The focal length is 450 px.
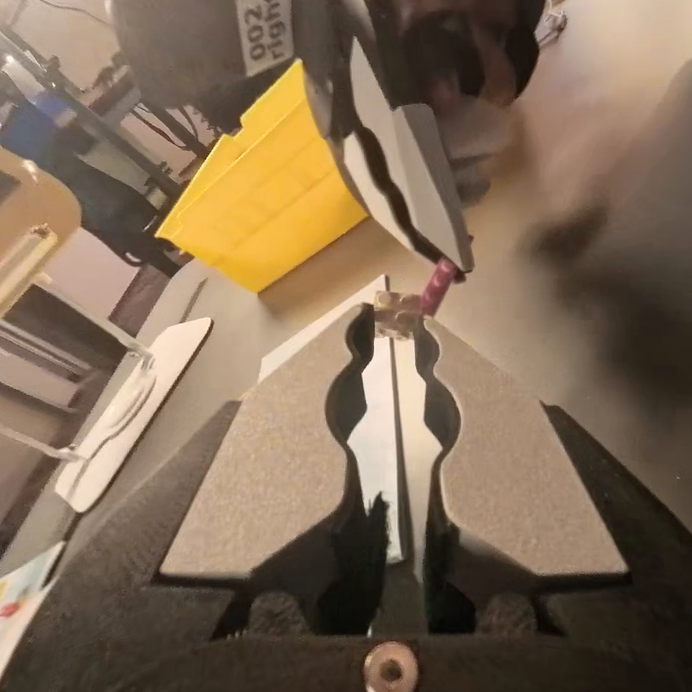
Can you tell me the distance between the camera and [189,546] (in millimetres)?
69

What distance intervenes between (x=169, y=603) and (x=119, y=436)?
488 mm

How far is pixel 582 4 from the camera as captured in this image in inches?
14.04

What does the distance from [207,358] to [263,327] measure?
87 millimetres

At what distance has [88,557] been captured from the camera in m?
0.069

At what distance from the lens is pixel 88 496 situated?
45.5 cm

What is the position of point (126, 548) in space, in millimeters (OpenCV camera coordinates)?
(-32, 30, 70)

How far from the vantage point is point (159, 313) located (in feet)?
2.405

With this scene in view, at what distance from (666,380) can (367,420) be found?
0.457 feet

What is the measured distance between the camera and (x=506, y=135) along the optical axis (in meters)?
0.186

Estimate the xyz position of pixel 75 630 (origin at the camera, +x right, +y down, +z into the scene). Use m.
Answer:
(-0.033, 0.036, 0.060)

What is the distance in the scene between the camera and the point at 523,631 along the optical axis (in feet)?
0.175

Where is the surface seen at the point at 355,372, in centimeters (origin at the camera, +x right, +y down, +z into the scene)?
(0.3, 0.7, 10.6)

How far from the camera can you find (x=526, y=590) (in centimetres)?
5.9

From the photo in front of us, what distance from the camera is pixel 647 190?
7.79 inches
